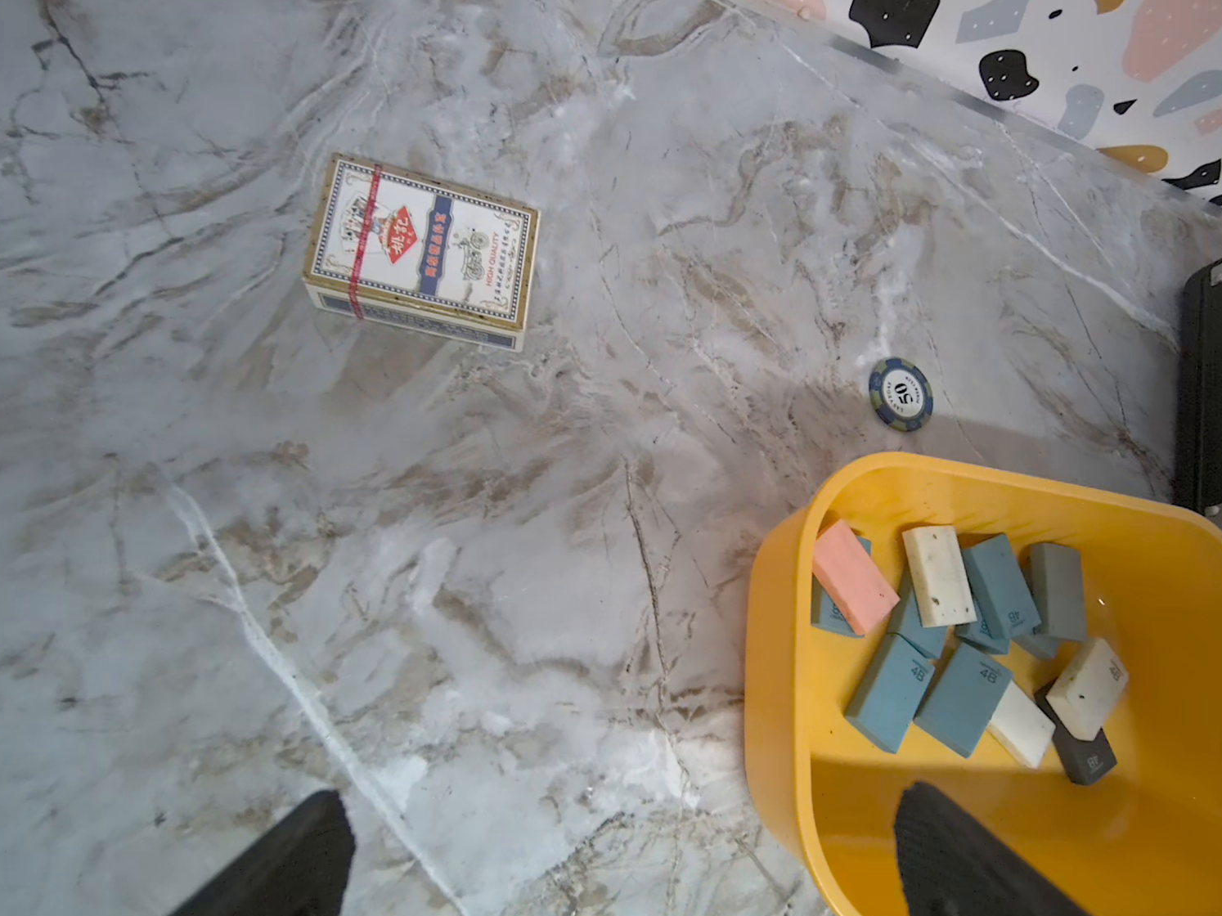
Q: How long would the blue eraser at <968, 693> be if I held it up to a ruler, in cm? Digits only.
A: 4.5
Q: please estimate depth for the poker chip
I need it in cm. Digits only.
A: 30.3
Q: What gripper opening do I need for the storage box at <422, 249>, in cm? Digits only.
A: 6.2
